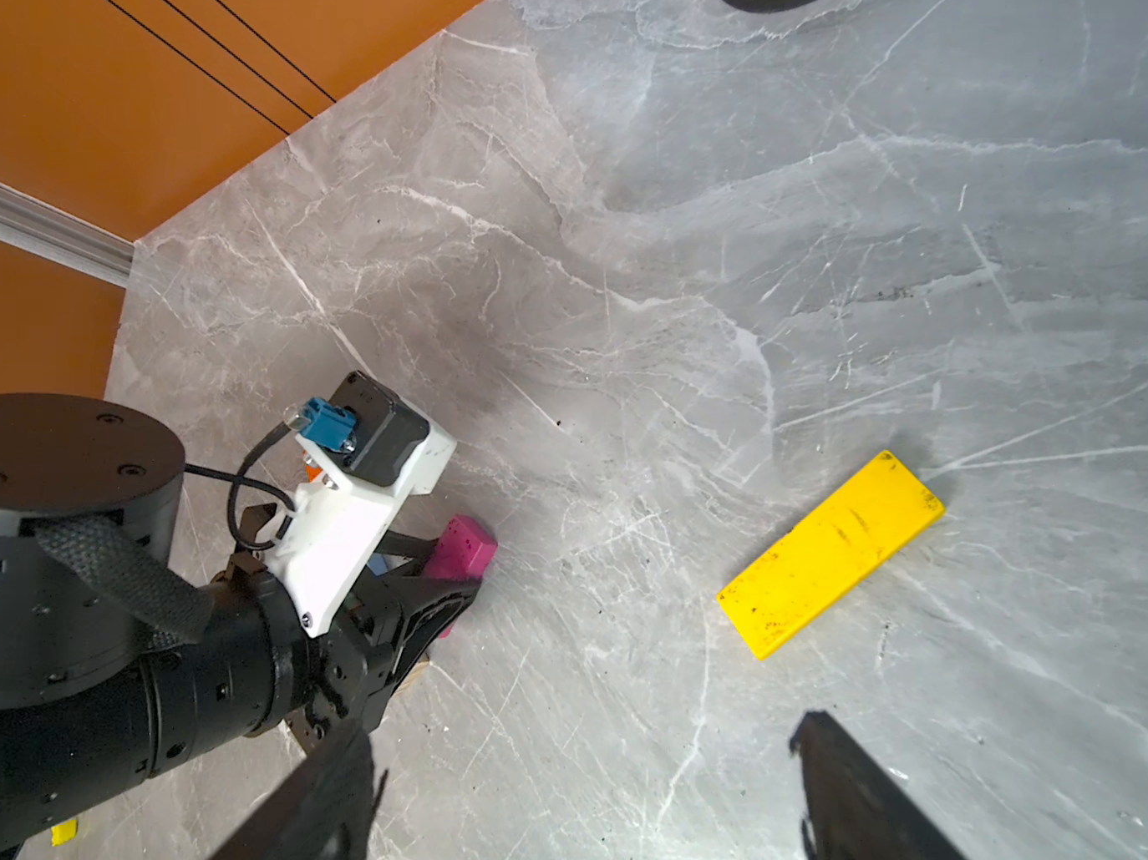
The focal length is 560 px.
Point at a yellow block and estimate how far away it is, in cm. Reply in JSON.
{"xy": [885, 507], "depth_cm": 21.7}
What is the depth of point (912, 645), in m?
0.215
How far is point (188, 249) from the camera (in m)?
0.625
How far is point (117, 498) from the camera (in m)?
0.152
